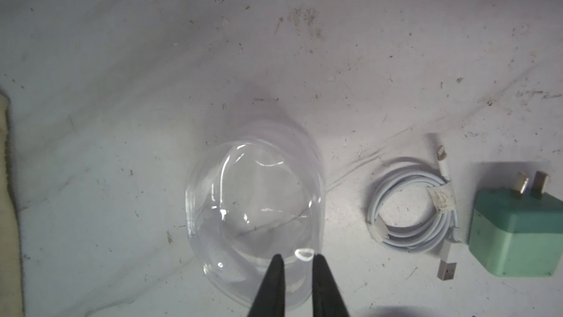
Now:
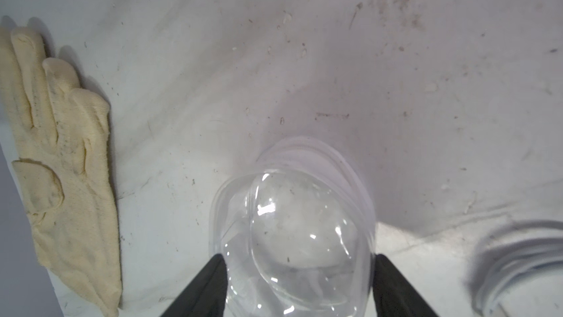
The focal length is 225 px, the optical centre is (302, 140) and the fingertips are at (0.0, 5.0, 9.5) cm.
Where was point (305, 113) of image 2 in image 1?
[244, 99]
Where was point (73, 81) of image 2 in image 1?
out of view
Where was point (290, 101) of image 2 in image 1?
[231, 90]
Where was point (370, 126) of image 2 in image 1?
[294, 106]
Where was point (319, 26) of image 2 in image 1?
[251, 31]
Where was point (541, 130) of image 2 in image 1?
[390, 103]
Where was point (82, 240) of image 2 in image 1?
out of view
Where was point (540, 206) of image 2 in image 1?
[394, 149]
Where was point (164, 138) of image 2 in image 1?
[93, 132]
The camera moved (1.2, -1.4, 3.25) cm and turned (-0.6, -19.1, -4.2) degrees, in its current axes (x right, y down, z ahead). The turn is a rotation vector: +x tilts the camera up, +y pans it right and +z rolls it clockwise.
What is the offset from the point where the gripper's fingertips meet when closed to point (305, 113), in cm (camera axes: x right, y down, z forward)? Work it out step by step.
Same point in image 1: (244, 99)
Lens distortion: small
Corrected for the turn = (244, 99) rotated by (0.6, 19.1, 4.2) degrees = (323, 96)
Parallax in x = 323 - 305 = 18 px
Pixels from centre = 323 - 302 = 21 px
Depth = (focal length * move right - pixels from centre * move ahead) / parallax = (225 * 1.2 - 21 * 3.25) / 18 = (270 - 68.25) / 18 = 201.75 / 18 = 11.2 cm
Right of the camera = (x - centre x) * depth / focal length = (305 - 302) * 11.2 / 225 = 0.1 cm
Down from the camera = (y - centre y) * depth / focal length = (113 - 140) * 11.2 / 225 = -1.3 cm
Offset = (right, down, depth) - fingertips = (0.1, -1.3, 11.2) - (0.0, 5.0, 9.5) = (0.1, -6.3, 1.7) cm
If I closed now, would that point be between the fingertips? no
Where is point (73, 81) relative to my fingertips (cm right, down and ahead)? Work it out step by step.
Same point in image 1: out of view, so can't triangulate
Estimated depth: about 16.4 cm
Right of the camera: about -16.7 cm
Down from the camera: about -4.0 cm
Offset = (right, down, depth) - fingertips = (-16.7, -4.0, 16.4) - (0.0, 5.0, 9.5) = (-16.7, -9.0, 6.9) cm
If I closed now, would that point be between the fingertips? no
